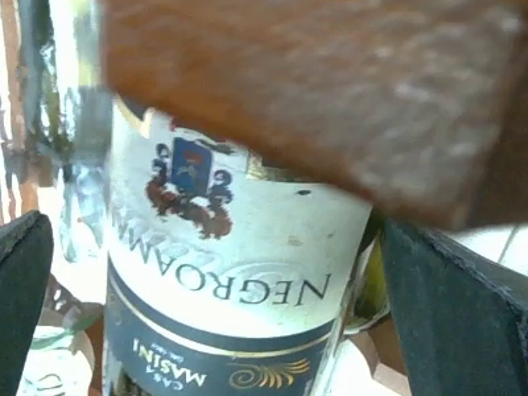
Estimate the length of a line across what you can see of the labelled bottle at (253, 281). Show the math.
True size ~ 6.1 cm
Opposite edges: (108, 275), (348, 286)
Size in the image = sqrt((348 - 108)**2 + (286 - 275)**2) = 240 px
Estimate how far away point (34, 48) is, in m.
0.217
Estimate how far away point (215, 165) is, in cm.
11.6
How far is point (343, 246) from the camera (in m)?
0.129
